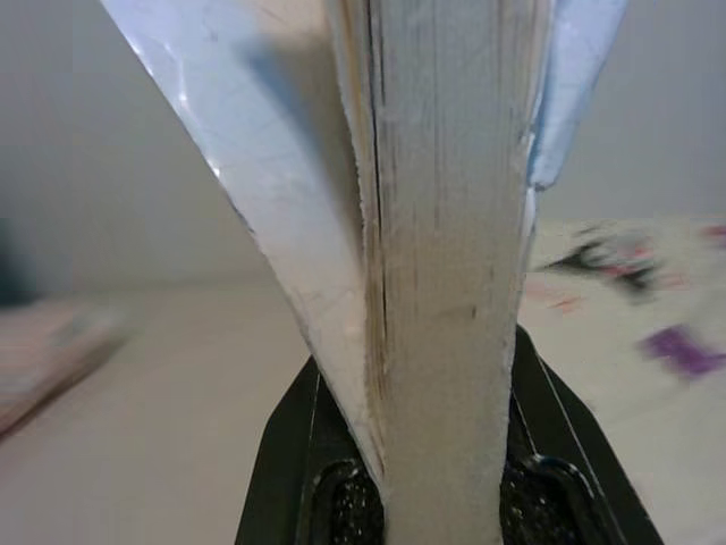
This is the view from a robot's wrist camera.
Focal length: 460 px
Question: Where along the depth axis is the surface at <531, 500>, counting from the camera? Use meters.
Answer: around 0.063 meters

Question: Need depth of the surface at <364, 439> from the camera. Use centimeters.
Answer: around 6.3 centimeters

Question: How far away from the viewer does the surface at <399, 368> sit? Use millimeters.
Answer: around 61 millimeters

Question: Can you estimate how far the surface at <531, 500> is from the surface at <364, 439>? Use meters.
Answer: around 0.024 meters

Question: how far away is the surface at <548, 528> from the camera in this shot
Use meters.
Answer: around 0.060 meters

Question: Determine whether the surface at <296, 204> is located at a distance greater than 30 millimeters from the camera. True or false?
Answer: true

